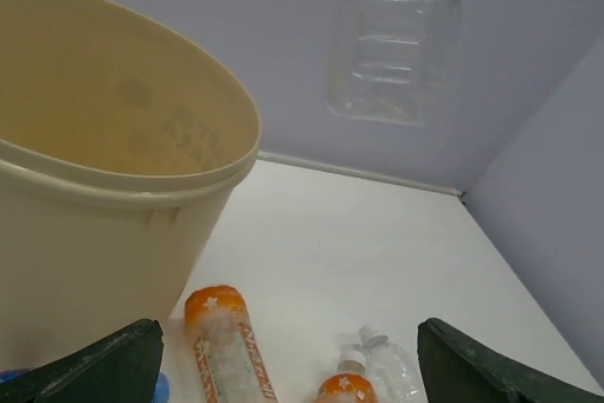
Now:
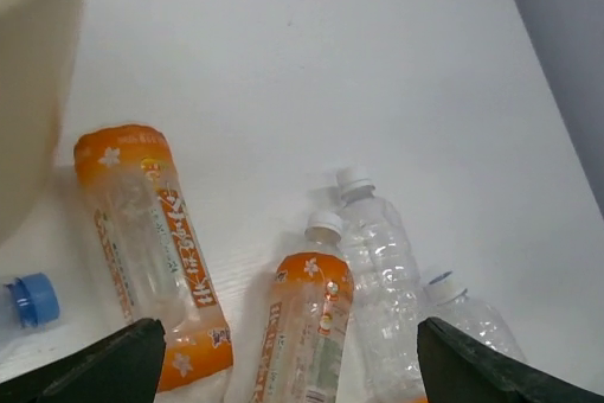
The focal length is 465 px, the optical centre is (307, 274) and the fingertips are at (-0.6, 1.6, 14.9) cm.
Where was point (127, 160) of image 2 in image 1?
[221, 304]
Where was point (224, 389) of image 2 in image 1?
out of view
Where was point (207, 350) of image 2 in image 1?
out of view
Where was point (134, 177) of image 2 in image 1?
[225, 313]
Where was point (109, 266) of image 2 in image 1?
[201, 375]
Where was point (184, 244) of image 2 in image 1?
[255, 358]
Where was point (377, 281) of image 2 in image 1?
out of view
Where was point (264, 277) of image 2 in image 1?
[308, 399]
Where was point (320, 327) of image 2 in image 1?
out of view
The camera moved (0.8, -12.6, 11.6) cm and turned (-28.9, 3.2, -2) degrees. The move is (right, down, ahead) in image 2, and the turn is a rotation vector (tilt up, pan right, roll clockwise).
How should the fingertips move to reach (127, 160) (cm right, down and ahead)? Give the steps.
Same point in image 1: (221, 304)
Lens distortion: small
Corrected for the turn = (221, 304) rotated by (28.9, -3.2, 2) degrees = (186, 50)
Parallax in y = 50 - 160 = -110 px
Pixels from centre = 50 - 274 = -224 px
Depth = (focal length × move down - pixels from centre × move ahead) / parallax = (465 × (-12.6) - (-224) × 11.6) / (-110) = (-5859 - (-2598.4)) / (-110) = -3260.6 / (-110) = 29.6 cm
Right of the camera = (x - centre x) × depth / focal length = (127 - 307) × 29.6 / 465 = -11.5 cm
Down from the camera = (y - centre y) × depth / focal length = (160 - 274) × 29.6 / 465 = -7.3 cm
Offset = (right, down, depth) - fingertips = (-11.5, -7.3, 29.6) - (-0.6, 1.6, 14.9) = (-10.9, -8.9, 14.7) cm
Between the fingers? no
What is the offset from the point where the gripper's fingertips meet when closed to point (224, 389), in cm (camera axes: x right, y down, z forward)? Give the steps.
Same point in image 1: out of view, so can't triangulate
Depth by eye ≈ 30.9 cm
Right of the camera = (x - centre x) × depth / focal length = (224 - 307) × 30.9 / 465 = -5.5 cm
Down from the camera = (y - centre y) × depth / focal length = (389 - 274) × 30.9 / 465 = 7.6 cm
Offset = (right, down, depth) - fingertips = (-5.5, 7.6, 30.9) - (-0.6, 1.6, 14.9) = (-4.9, 6.0, 16.0) cm
Between the fingers? no
